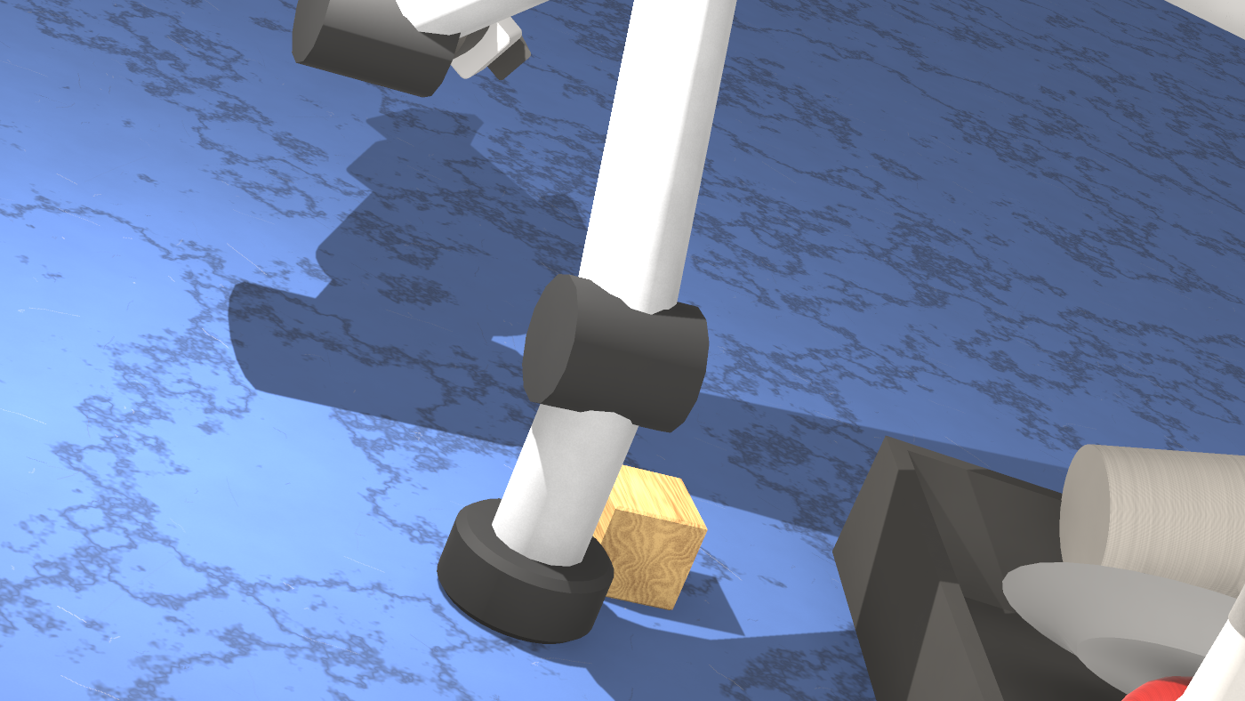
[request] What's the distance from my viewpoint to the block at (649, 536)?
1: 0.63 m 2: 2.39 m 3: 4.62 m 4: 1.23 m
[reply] 4
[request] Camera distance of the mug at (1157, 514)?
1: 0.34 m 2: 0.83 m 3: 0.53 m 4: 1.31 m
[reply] 4
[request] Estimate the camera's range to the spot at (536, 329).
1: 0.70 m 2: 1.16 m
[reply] 2
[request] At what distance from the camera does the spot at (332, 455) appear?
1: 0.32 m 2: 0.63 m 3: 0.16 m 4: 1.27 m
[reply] 4
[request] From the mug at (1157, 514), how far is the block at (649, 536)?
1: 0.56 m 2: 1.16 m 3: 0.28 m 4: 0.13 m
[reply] 3
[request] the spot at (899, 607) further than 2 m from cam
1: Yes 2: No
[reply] 2
